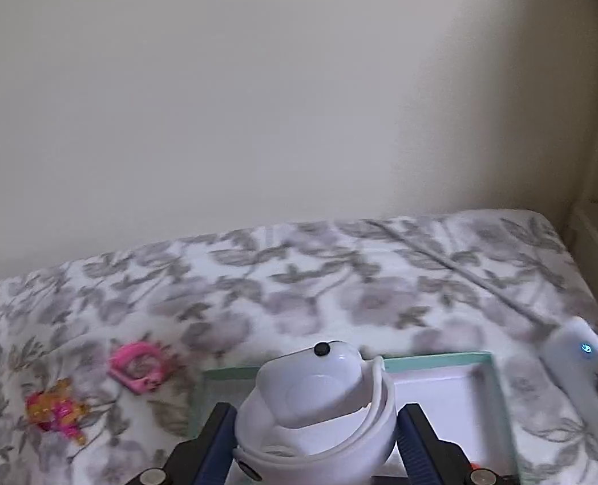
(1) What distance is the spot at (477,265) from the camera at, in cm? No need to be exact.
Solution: 34 cm.
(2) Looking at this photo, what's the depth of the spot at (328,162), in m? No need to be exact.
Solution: I'd estimate 0.40 m.
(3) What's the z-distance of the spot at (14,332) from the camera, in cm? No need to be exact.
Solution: Depth: 38 cm.
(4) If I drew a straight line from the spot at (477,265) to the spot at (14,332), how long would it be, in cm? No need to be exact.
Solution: Approximately 62 cm.
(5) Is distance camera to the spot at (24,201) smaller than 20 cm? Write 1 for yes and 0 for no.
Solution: 0
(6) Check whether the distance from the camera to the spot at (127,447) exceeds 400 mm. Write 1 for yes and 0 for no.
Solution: 0
